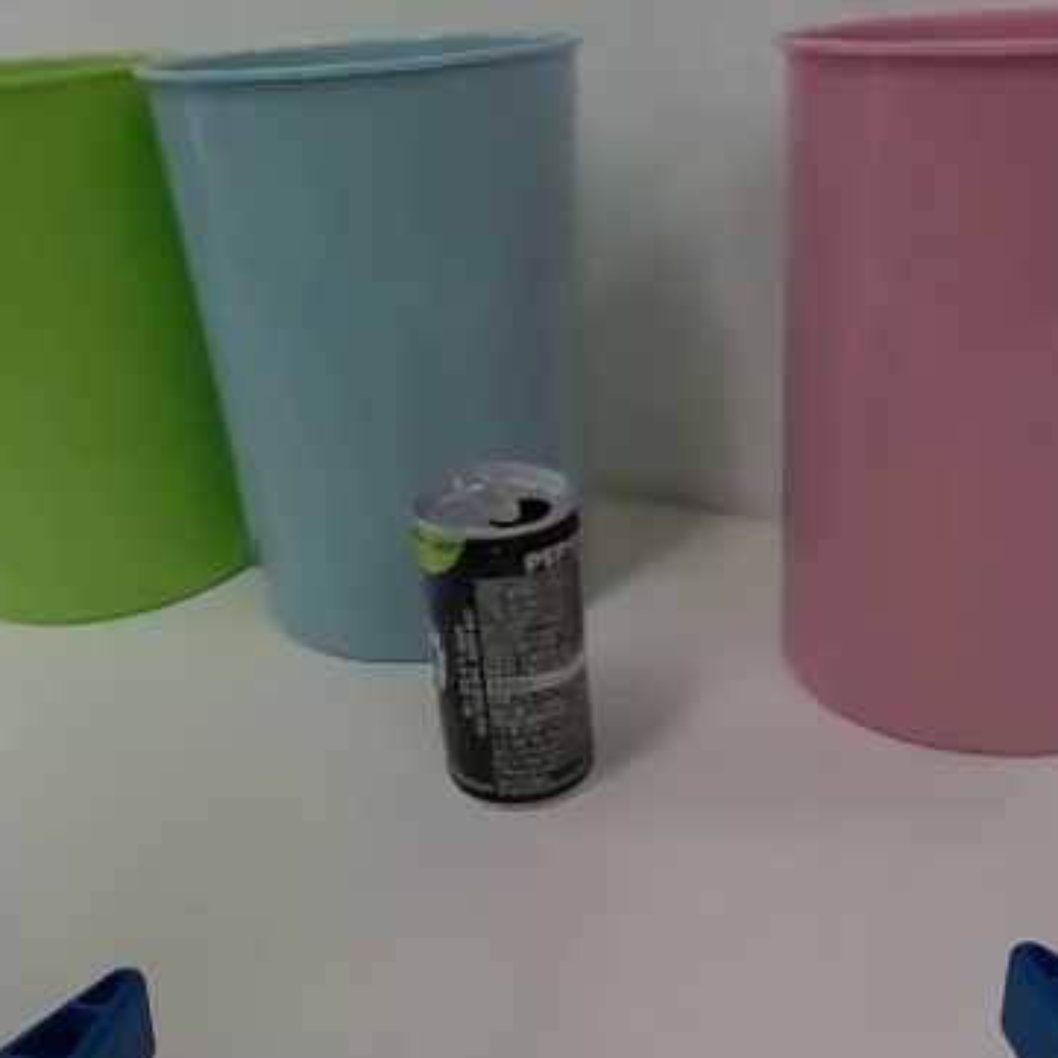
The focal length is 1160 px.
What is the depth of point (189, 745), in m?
0.435
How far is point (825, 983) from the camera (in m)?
0.315
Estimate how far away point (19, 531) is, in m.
0.503
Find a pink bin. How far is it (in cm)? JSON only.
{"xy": [1038, 364], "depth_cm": 32.5}
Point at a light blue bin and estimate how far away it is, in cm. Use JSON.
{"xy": [382, 335], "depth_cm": 40.8}
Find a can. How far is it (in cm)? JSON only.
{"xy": [508, 631], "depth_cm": 35.3}
